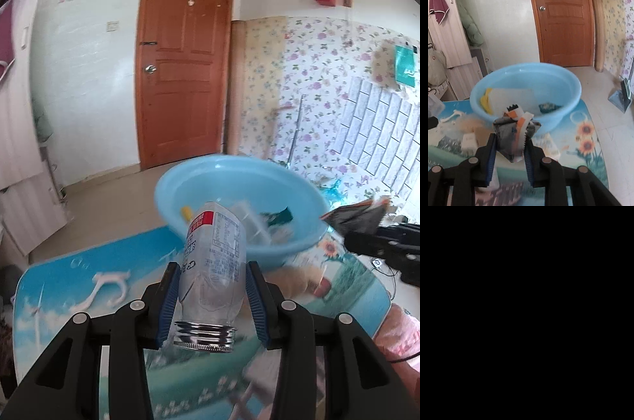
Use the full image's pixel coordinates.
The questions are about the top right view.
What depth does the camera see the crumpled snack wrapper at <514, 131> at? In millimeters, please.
It's roughly 103 mm from the lens.
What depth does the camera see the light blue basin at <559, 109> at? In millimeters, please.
It's roughly 188 mm from the lens.
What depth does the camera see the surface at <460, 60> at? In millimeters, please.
It's roughly 841 mm from the lens.
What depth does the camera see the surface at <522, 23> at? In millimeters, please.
It's roughly 1304 mm from the lens.
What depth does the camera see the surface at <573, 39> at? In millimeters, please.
It's roughly 1474 mm from the lens.
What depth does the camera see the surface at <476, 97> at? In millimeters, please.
It's roughly 248 mm from the lens.
